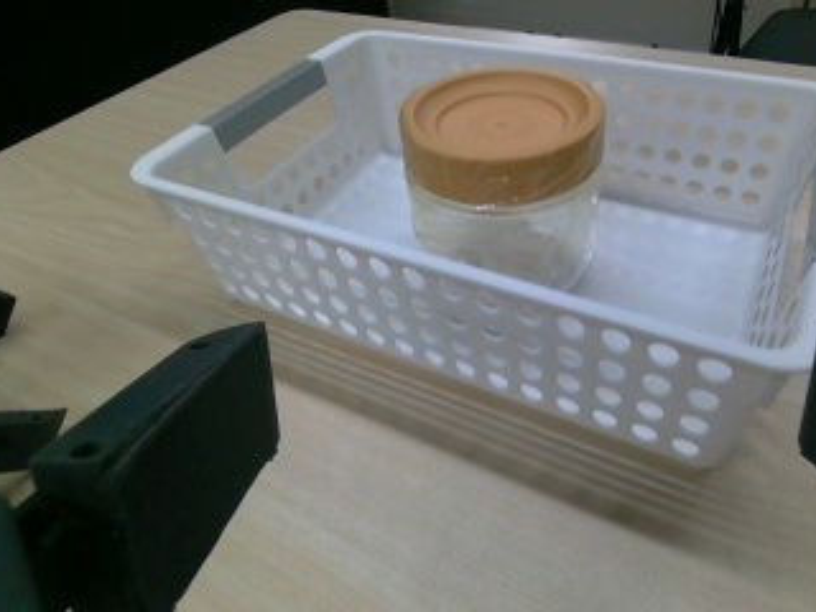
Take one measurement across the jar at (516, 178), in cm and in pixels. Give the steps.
Actual span: about 7.3 cm
Opposite edges: (406, 178), (597, 178)
Span in the image = 597 - 406 = 191 px
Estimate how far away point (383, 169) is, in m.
0.35
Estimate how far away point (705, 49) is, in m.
1.42
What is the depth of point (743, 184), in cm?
27.9
